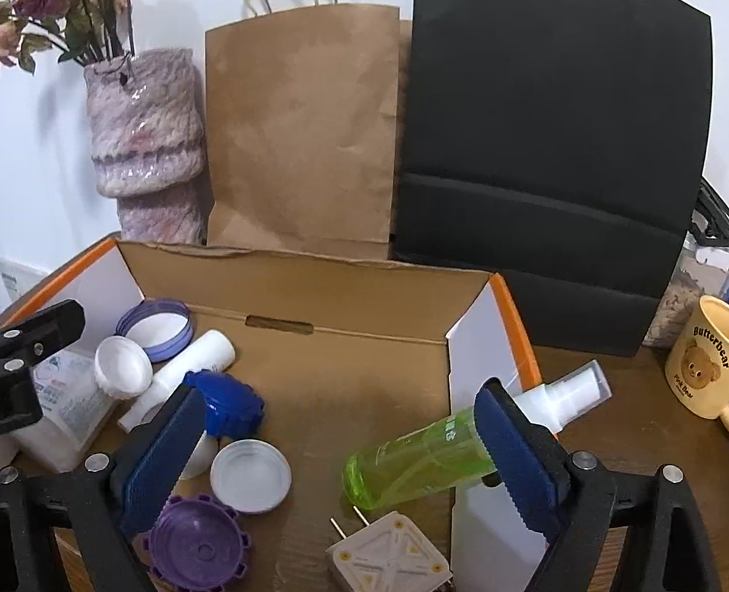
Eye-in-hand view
Measure the straight-line distance from the spot at (266, 561) to the spot at (439, 97). Answer in centimeters. No need to be exact. Write numbers in words.
Answer: twenty-nine centimetres
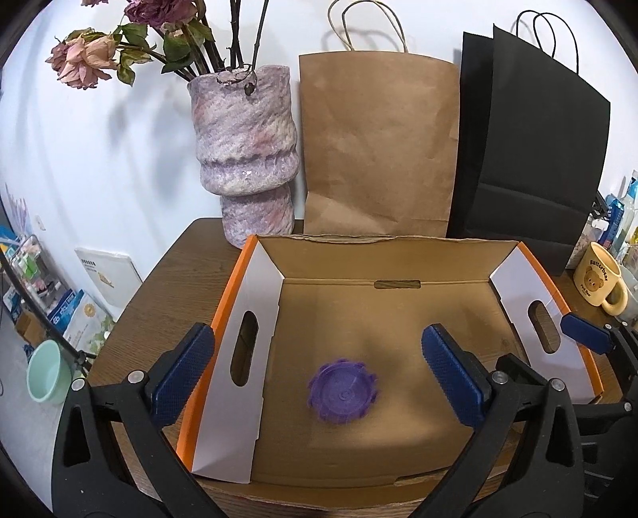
Measure the straight-line distance from the spot at (138, 244) to the spot at (477, 248). Answer in centimeters. No need to be exact. Write numbers in words.
Answer: seventy-two centimetres
